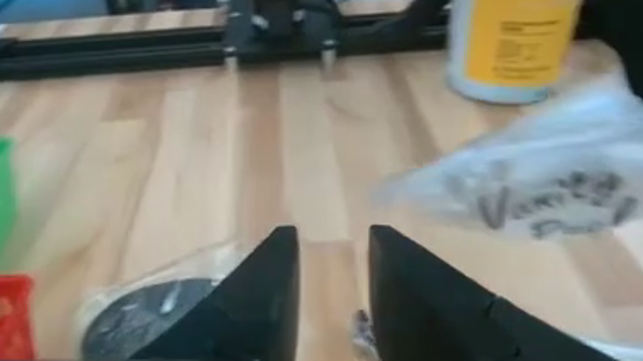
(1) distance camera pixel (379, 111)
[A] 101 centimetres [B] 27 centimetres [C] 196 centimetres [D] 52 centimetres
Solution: [D] 52 centimetres
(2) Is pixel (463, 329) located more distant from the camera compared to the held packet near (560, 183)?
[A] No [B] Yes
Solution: [A] No
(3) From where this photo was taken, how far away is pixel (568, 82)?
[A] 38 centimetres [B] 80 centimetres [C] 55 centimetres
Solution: [C] 55 centimetres
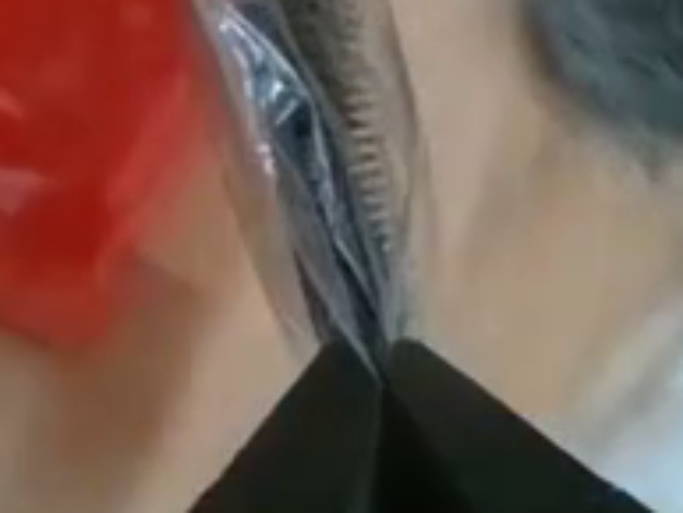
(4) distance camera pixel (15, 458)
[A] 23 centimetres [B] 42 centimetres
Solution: [A] 23 centimetres
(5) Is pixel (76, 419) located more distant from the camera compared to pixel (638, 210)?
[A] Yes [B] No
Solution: [B] No
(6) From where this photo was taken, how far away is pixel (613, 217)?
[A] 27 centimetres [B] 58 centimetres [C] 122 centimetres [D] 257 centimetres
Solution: [A] 27 centimetres
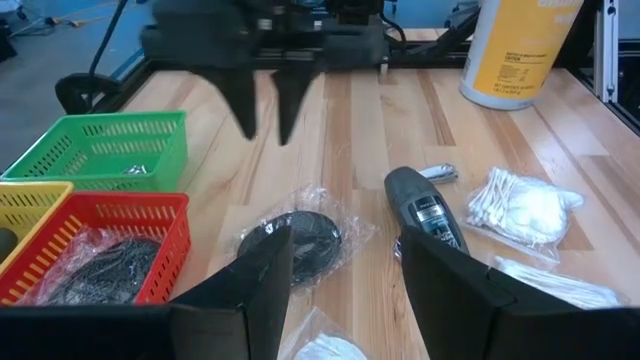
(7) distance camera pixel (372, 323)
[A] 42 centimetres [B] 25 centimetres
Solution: [B] 25 centimetres
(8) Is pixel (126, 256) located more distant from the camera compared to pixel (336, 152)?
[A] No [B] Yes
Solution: [A] No
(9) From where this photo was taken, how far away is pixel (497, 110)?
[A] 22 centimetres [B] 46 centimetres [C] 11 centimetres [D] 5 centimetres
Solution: [B] 46 centimetres
